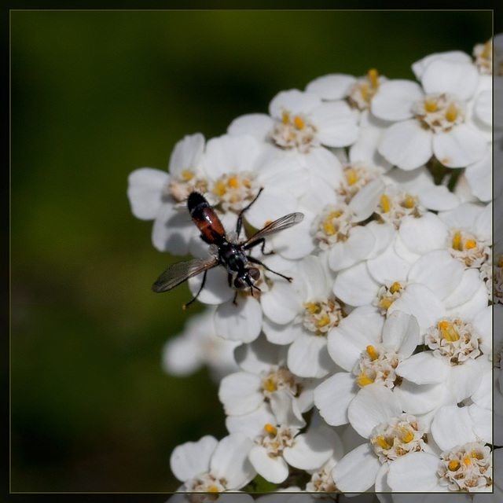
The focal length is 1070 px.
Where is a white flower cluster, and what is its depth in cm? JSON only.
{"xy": [351, 287], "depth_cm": 5.9}
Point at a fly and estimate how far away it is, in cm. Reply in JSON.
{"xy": [224, 250], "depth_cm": 6.1}
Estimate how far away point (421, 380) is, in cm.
5.3
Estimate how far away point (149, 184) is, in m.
0.069
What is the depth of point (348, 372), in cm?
5.6
